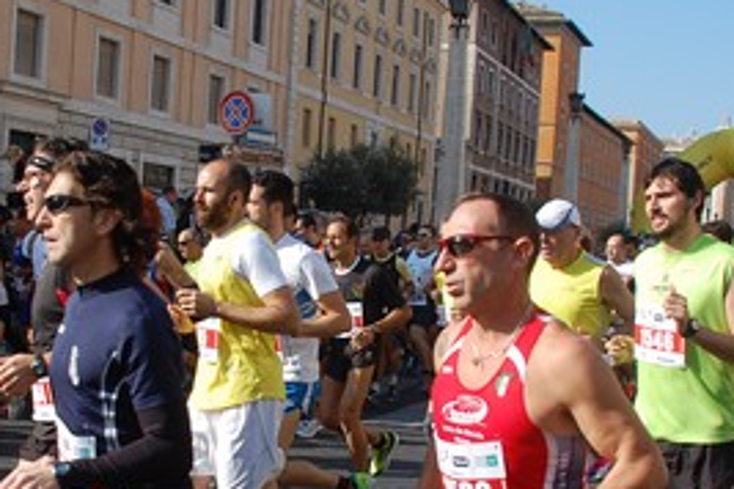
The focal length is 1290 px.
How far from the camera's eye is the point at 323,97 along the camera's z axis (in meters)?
46.0

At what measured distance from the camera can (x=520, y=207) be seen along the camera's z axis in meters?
3.45

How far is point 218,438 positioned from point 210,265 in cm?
75

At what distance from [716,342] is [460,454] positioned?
7.42 feet

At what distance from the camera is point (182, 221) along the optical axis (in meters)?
20.0

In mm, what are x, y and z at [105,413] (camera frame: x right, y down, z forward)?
(-681, 440, 3308)

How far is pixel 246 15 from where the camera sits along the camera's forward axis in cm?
4090

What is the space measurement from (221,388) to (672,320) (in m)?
1.89

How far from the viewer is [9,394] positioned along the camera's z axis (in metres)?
3.71

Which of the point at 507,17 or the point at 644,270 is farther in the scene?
the point at 507,17

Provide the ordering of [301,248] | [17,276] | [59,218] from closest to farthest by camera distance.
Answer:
1. [59,218]
2. [301,248]
3. [17,276]

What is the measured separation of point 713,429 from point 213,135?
114 ft

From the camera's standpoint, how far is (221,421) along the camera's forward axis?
5.48 meters

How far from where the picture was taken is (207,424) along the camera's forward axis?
5517 millimetres

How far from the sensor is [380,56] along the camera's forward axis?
2179 inches

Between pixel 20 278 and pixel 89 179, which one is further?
pixel 20 278

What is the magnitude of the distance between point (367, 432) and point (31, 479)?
6673mm

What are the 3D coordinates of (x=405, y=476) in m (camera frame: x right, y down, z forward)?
(0.30, 1.80, 9.95)

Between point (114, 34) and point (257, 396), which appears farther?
point (114, 34)

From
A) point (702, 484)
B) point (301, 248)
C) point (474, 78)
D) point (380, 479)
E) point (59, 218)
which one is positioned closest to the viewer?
point (59, 218)

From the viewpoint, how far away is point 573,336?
3208mm

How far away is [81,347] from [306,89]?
43924 mm

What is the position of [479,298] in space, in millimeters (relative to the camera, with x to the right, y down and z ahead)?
(286, 139, 3337)
